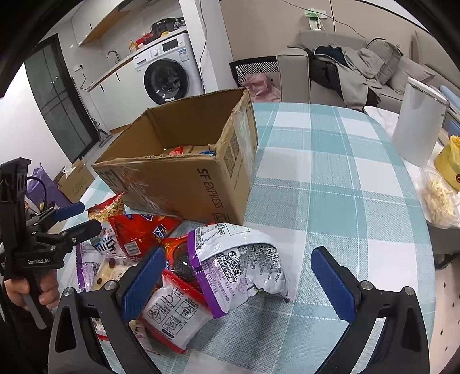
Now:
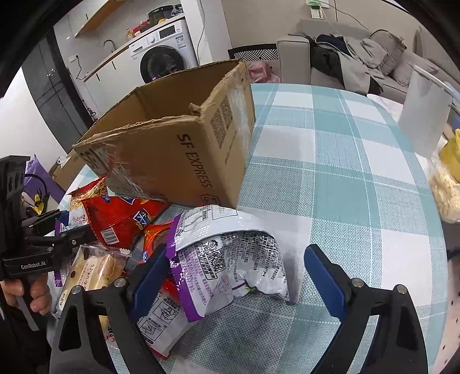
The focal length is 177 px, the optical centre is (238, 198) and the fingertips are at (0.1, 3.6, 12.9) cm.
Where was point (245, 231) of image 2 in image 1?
[254, 244]
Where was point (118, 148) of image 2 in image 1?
[140, 172]
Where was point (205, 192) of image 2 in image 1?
[217, 211]
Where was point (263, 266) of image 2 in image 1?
[268, 271]
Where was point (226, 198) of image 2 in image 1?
[235, 216]
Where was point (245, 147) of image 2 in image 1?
[249, 170]
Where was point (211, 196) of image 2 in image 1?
[221, 215]
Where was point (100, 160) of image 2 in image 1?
[119, 180]
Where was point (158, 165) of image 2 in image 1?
[177, 189]
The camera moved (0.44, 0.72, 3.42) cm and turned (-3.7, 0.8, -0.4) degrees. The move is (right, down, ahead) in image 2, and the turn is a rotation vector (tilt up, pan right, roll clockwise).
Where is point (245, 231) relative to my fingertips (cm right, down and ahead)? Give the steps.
Same point in image 1: (254, 244)
Lens distortion: small
Corrected for the turn = (254, 244) rotated by (3.7, -0.8, 0.4) degrees = (251, 232)
Parallax in x = 251 - 245 = 6 px, too small to triangulate
Estimated depth ~ 10.9 cm
Right of the camera = (x - centre x) * depth / focal length = (245 - 238) * 10.9 / 177 = 0.4 cm
Down from the camera = (y - centre y) * depth / focal length = (231 - 198) * 10.9 / 177 = 2.0 cm
Offset = (right, down, depth) - fingertips = (0.4, 2.0, 10.9) - (0.1, 3.6, 12.9) = (0.3, -1.6, -2.0) cm
Between the fingers? no
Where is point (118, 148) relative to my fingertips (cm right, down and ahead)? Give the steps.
Same point in image 1: (140, 172)
Lens distortion: too large to triangulate
Estimated depth ~ 13.2 cm
Right of the camera ~ -11.2 cm
Down from the camera ~ -4.7 cm
Offset = (right, down, depth) - fingertips = (-11.2, -4.7, 13.2) - (0.1, 3.6, 12.9) = (-11.3, -8.3, 0.3) cm
Between the fingers? no
